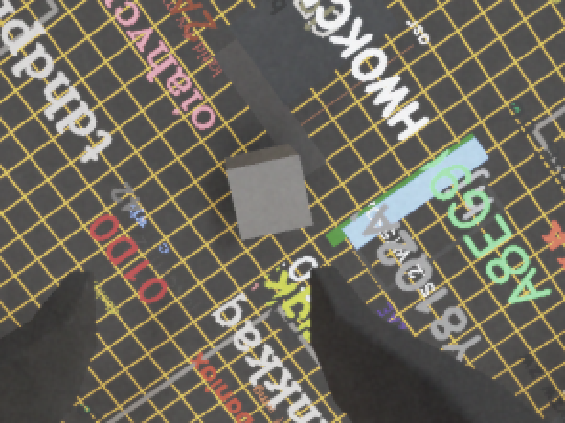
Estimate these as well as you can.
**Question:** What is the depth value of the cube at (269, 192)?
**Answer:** 26.8 cm.

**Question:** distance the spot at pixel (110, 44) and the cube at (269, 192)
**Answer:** Approximately 11.5 cm.

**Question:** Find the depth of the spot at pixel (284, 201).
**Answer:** That's 27.0 cm.

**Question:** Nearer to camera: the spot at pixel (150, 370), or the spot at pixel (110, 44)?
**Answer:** The spot at pixel (110, 44) is nearer the lens.

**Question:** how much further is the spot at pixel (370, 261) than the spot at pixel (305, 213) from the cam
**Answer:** The spot at pixel (370, 261) sits 5.0 cm further back.

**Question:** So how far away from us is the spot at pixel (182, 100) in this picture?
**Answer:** It's about 28.5 cm away.

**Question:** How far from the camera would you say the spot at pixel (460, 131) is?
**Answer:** I'd say 31.0 cm.

